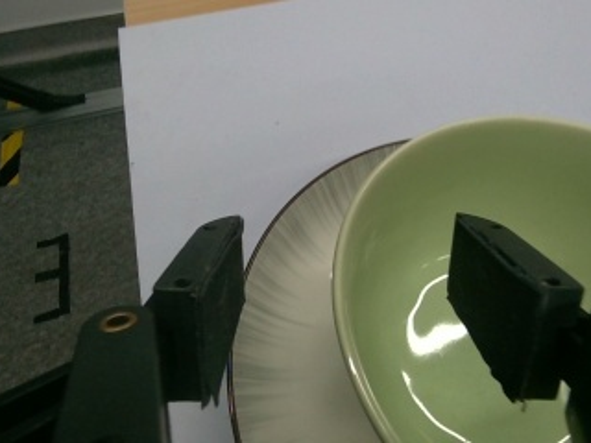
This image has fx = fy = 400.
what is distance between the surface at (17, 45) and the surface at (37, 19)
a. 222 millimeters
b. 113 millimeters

b

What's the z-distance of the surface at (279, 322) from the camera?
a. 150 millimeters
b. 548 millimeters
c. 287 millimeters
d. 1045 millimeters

a

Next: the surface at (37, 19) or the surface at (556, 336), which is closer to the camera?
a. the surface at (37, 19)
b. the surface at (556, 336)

b

